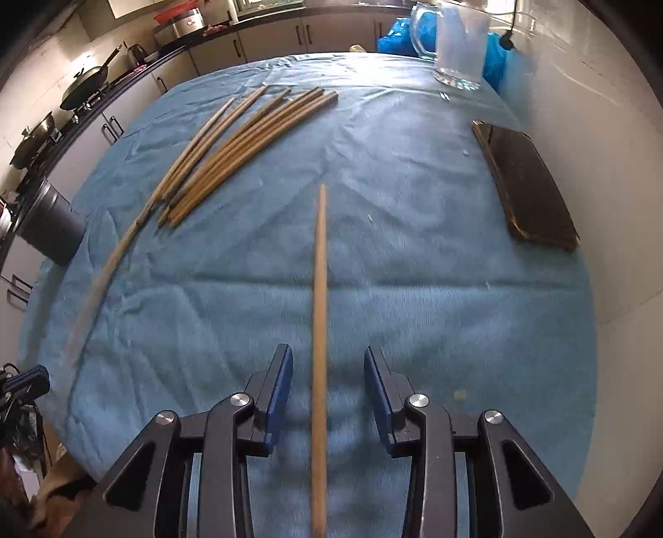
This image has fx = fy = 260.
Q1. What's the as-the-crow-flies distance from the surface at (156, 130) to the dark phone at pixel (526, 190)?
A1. The surface at (156, 130) and the dark phone at pixel (526, 190) are 505 mm apart.

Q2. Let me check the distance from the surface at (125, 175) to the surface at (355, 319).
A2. Between the surface at (125, 175) and the surface at (355, 319), the distance is 361 mm.

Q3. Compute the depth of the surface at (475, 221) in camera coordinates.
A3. The surface at (475, 221) appears at a camera distance of 161 mm.

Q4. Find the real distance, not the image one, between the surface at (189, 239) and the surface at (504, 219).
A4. A string stretched from the surface at (189, 239) to the surface at (504, 219) would measure 249 mm.

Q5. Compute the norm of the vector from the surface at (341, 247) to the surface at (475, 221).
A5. The surface at (475, 221) lies at a distance from the surface at (341, 247) of about 103 mm.

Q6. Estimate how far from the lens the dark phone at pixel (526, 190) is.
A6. The dark phone at pixel (526, 190) has a depth from the camera of 160 mm.

